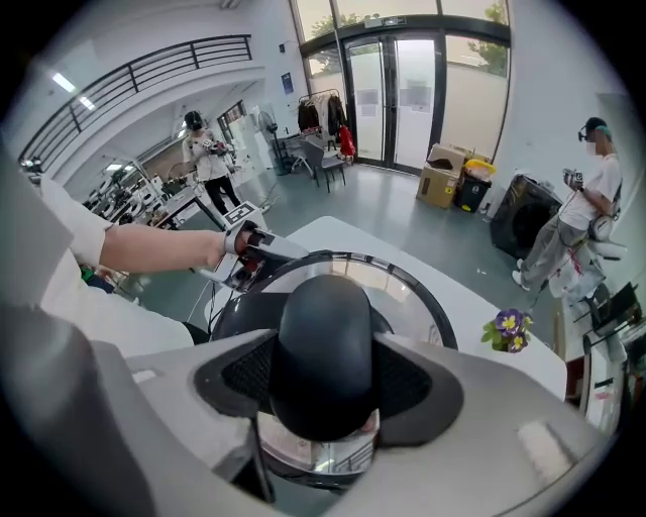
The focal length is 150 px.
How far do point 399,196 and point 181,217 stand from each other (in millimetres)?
5019

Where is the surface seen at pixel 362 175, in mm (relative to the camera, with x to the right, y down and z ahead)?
(782, -1598, 2611)

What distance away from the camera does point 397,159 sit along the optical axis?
243.7 cm

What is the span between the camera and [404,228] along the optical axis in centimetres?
163.8

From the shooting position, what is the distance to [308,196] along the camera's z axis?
2.41 metres

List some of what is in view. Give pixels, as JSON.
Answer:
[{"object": "lid", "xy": [404, 288]}]

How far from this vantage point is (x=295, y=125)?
2.95 m

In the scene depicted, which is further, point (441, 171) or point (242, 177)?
point (242, 177)

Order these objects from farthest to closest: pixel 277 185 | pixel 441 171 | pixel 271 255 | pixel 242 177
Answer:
pixel 242 177
pixel 277 185
pixel 441 171
pixel 271 255

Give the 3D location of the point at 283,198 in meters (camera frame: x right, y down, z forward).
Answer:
(-0.670, -1.082, 2.535)

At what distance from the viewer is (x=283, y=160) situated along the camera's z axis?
335.4 centimetres

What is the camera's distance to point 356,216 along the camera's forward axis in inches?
74.56

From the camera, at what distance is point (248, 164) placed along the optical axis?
14.530 ft

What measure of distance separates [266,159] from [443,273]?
4883 mm

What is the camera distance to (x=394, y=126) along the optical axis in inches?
79.30

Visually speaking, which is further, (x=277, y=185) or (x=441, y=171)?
(x=277, y=185)

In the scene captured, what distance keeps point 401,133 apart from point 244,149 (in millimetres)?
4720

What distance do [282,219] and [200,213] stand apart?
2.49m
